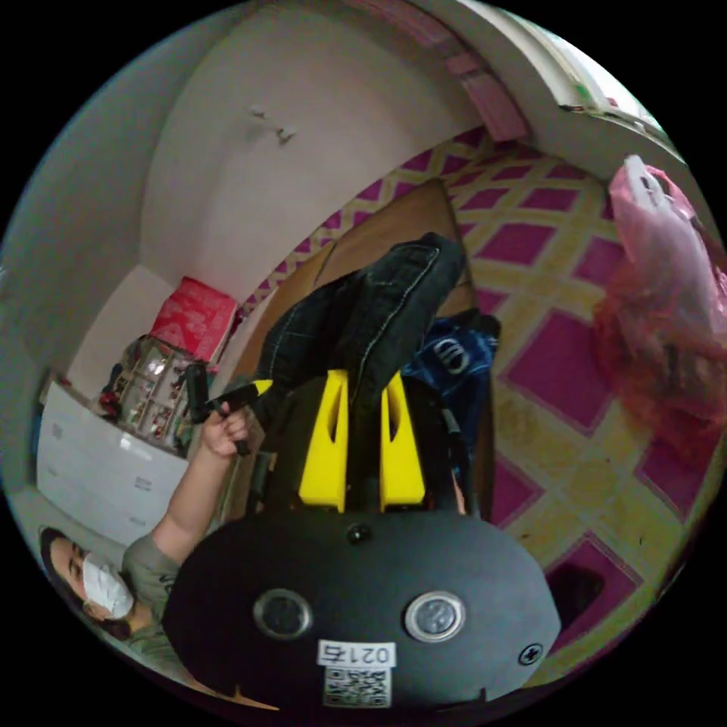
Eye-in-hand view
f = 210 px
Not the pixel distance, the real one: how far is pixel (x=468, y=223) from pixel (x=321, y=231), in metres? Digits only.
1.74
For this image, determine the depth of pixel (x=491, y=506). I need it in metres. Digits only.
0.28
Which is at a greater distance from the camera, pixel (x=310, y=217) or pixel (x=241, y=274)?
pixel (x=241, y=274)
